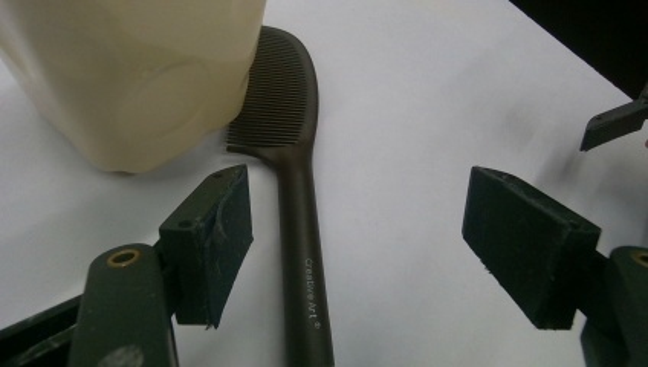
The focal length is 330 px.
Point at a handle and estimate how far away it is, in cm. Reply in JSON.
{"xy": [309, 343], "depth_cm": 12.8}
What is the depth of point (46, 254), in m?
0.130
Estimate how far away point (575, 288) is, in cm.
7.2
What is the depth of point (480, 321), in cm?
18.1
